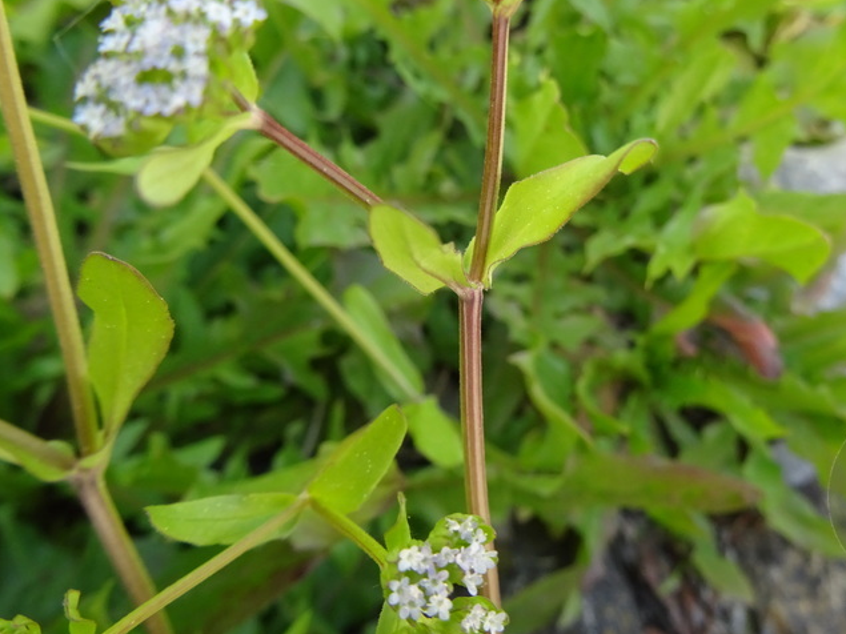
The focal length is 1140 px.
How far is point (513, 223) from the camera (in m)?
0.087
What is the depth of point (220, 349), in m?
0.158
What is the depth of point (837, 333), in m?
0.167
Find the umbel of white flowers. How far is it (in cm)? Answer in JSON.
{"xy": [164, 27], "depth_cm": 7.9}
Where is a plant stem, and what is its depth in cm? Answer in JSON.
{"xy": [473, 416], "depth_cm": 8.7}
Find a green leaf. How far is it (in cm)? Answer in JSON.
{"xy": [653, 485], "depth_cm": 13.9}
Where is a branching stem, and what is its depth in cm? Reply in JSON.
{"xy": [492, 148], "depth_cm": 8.2}
